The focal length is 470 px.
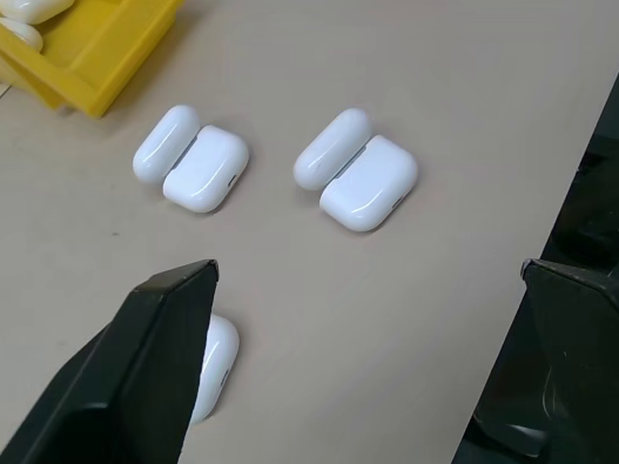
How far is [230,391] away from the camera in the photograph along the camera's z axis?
8.20 inches

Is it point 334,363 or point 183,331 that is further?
point 334,363

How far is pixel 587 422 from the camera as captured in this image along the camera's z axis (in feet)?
0.244

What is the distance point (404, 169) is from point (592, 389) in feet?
0.528

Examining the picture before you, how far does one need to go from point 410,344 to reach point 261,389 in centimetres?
7.0

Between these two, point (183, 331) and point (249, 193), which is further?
point (249, 193)

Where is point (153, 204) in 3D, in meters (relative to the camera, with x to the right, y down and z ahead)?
(-0.089, -0.015, 0.264)

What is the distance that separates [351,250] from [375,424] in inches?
3.20

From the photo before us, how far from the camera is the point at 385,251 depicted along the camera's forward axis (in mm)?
221

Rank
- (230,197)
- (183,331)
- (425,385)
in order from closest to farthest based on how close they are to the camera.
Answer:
1. (183,331)
2. (425,385)
3. (230,197)

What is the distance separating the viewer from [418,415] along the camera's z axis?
187 mm

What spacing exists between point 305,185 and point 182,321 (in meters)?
0.155

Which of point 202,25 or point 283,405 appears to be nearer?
point 283,405

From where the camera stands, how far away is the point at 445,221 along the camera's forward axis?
22.1 centimetres

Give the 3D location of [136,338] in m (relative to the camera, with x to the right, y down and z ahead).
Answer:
(-0.025, 0.016, 0.067)

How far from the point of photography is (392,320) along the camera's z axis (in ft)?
0.677

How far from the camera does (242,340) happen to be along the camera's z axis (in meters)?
0.218

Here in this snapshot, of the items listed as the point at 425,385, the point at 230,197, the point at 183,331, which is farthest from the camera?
the point at 230,197

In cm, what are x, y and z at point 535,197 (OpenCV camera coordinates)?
(10.9, -1.6, 21.7)

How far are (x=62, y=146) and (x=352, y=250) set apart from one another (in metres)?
0.204

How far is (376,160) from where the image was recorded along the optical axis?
0.225 m

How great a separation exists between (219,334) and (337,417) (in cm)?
6.5

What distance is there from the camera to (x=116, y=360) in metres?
0.064
